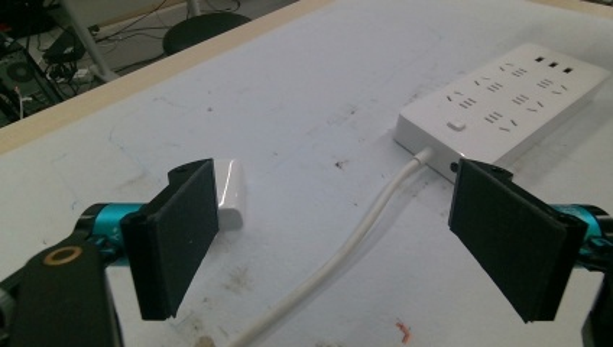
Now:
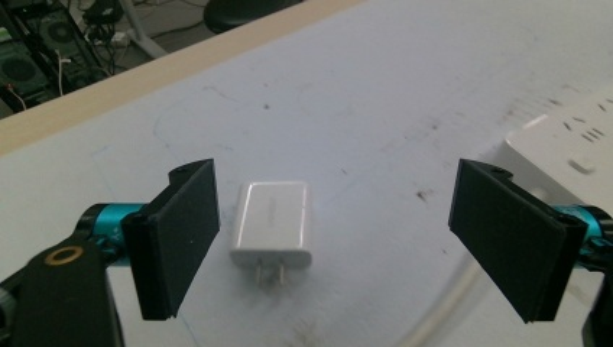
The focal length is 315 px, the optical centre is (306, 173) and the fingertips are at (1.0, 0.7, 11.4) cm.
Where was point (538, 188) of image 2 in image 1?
[426, 147]
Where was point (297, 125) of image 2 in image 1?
[236, 121]
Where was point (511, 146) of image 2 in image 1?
[405, 118]
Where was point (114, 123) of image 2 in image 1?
[73, 135]
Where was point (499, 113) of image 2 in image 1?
[406, 97]
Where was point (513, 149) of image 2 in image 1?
[407, 120]
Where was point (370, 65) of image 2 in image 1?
[301, 69]
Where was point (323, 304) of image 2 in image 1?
[254, 253]
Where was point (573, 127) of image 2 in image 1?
[453, 99]
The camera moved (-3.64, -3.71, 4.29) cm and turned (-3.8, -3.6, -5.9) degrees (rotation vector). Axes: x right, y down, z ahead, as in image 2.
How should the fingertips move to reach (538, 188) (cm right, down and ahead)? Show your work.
Same point in image 1: (426, 147)
Lens distortion: small
With the camera's turn undone = (426, 147) rotated by (3.8, 3.6, 5.9) degrees = (453, 139)
Shift in x = 453 − 538 = -85 px
Pixels from centre = 453 − 306 = 147 px
Depth = (focal length × move right − pixels from centre × move ahead) / shift = (315 × (-3.64) − 147 × 4.29) / (-85) = (-1146.6 − 630.63) / (-85) = -1777.23 / (-85) = 20.9 cm
Right of the camera ≈ 15.6 cm
Down from the camera ≈ 1.0 cm
From the fingertips = (right, down, depth) − fingertips = (15.6, 1.0, 20.9) − (1.0, 0.7, 11.4) = (14.6, 0.3, 9.5) cm
Between the fingers? no
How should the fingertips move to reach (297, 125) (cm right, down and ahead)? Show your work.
Same point in image 1: (236, 121)
Lens distortion: small
With the camera's turn undone = (236, 121) rotated by (3.8, 3.6, 5.9) degrees = (262, 94)
Shift in x = 262 − 297 = -35 px
Pixels from centre = 262 − 306 = -44 px
Depth = (focal length × move right − pixels from centre × move ahead) / shift = (315 × (-3.64) − (-44) × 4.29) / (-35) = (-1146.6 − (-188.76)) / (-35) = -957.84 / (-35) = 27.4 cm
Right of the camera = (x − centre x) × depth / focal length = (297 − 306) × 27.4 / 315 = -0.8 cm
Down from the camera = (y − centre y) × depth / focal length = (125 − 173) × 27.4 / 315 = -4.2 cm
From the fingertips = (right, down, depth) − fingertips = (-0.8, -4.2, 27.4) − (1.0, 0.7, 11.4) = (-1.8, -4.9, 16.0) cm
Between the fingers? no
